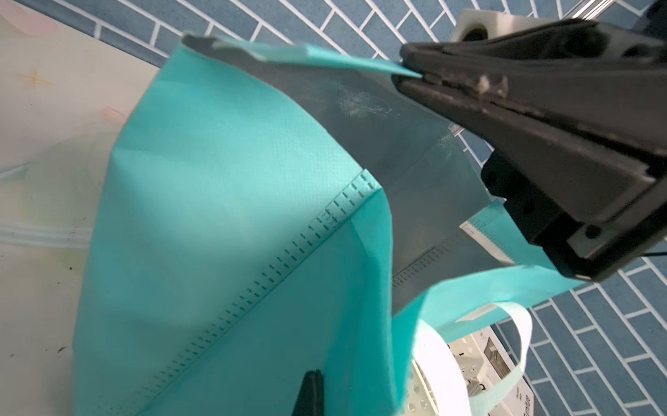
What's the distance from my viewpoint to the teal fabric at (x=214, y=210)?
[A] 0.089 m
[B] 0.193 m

[A] 0.089 m

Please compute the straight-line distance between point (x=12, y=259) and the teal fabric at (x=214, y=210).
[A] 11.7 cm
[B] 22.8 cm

[B] 22.8 cm

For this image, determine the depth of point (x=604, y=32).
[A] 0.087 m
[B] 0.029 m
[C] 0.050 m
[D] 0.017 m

[A] 0.087 m

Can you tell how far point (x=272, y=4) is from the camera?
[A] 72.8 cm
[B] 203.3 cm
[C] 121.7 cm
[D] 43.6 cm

[D] 43.6 cm

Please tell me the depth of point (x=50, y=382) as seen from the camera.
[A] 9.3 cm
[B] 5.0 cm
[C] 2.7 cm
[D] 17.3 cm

[D] 17.3 cm

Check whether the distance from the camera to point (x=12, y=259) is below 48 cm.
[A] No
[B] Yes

[B] Yes

